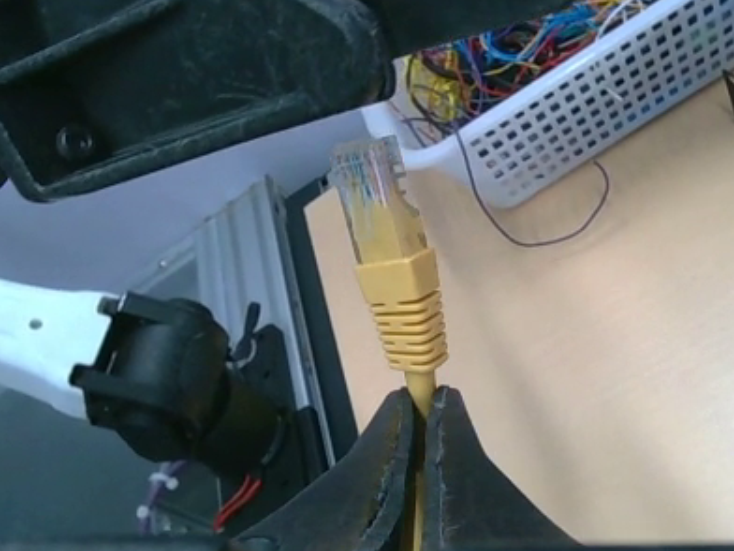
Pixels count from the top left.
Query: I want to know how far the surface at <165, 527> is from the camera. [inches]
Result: 22 inches
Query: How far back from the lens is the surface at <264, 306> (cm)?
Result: 63 centimetres
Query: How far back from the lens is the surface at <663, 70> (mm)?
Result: 447 millimetres
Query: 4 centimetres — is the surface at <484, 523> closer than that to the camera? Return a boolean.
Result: false
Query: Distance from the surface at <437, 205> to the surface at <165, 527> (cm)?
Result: 31 centimetres
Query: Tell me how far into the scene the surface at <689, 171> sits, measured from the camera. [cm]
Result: 46 centimetres
